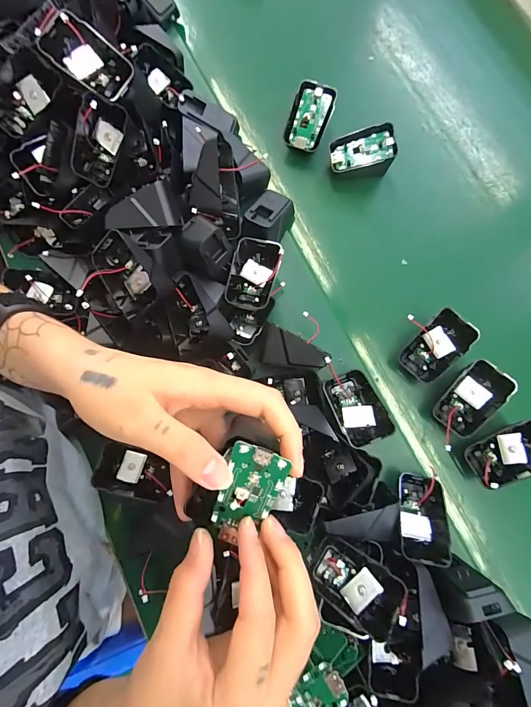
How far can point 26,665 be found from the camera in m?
0.194

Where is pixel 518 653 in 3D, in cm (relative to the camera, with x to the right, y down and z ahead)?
(19.3, 23.0, 26.7)

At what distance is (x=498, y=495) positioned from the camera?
2.921 ft

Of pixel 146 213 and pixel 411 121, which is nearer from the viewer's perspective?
pixel 146 213

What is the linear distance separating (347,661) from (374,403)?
209mm

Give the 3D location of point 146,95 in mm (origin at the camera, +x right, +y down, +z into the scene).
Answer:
(-119, -259, 349)

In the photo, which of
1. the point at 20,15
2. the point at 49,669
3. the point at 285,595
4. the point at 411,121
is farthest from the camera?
the point at 411,121

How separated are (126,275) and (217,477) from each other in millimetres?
206

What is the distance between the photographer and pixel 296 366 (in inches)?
12.71

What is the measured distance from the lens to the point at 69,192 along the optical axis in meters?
0.346

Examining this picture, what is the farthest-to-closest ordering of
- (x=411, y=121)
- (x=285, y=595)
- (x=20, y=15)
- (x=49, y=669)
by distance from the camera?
(x=411, y=121) > (x=20, y=15) > (x=49, y=669) > (x=285, y=595)

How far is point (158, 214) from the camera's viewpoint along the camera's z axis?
30.8 cm

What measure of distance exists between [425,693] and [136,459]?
0.302m

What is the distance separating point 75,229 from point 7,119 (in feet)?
0.366

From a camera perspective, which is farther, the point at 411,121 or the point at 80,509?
the point at 411,121

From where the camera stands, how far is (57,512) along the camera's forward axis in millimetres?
261

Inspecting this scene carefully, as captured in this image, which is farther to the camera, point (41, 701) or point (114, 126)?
point (114, 126)

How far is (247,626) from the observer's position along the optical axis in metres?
0.166

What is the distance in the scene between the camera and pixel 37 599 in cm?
21.0

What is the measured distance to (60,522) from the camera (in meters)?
0.258

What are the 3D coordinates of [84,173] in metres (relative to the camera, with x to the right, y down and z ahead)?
(-0.172, -0.171, 0.331)

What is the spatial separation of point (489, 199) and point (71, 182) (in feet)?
1.479

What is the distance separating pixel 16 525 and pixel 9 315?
0.453ft
